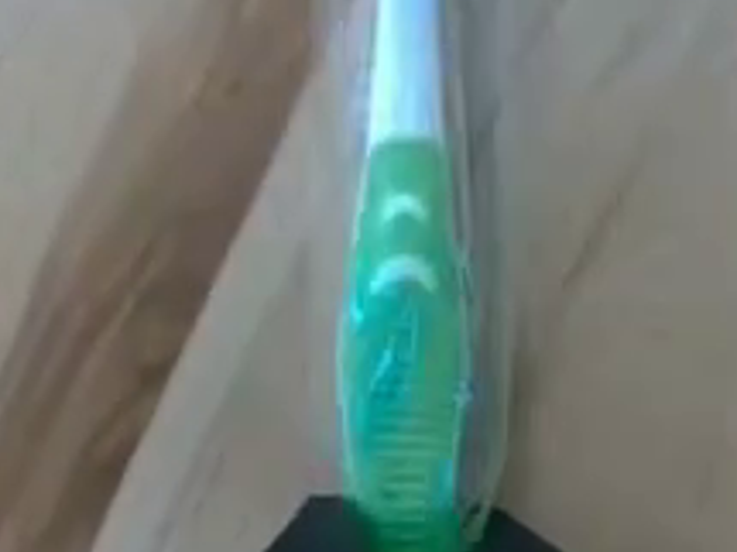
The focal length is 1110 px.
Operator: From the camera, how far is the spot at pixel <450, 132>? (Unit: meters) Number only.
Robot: 0.110
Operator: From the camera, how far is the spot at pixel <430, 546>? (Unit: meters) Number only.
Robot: 0.097
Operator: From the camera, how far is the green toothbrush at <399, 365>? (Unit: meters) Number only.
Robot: 0.101
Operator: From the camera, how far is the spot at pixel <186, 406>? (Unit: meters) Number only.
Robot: 0.113
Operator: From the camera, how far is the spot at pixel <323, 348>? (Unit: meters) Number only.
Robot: 0.112
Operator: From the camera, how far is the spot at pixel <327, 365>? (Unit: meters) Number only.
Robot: 0.112
